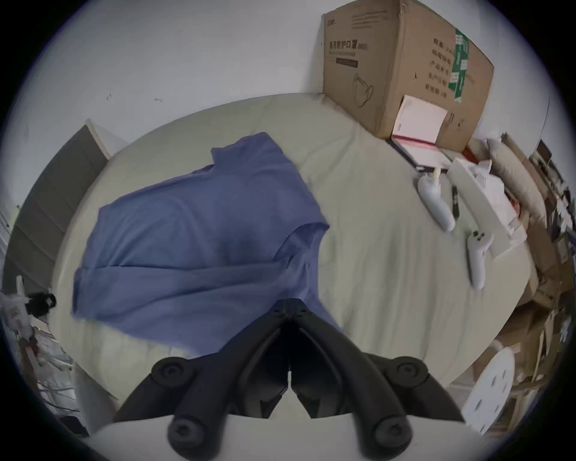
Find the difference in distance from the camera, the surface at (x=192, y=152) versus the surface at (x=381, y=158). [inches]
2.5 inches
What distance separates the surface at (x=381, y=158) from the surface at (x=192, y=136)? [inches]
24.3 inches
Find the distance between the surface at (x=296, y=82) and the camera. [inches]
27.1 inches
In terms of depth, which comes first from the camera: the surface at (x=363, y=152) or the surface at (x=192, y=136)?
The surface at (x=363, y=152)
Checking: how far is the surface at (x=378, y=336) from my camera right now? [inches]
6.5 inches
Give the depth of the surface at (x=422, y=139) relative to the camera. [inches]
15.9 inches
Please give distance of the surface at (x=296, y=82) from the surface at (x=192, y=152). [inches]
27.8 inches
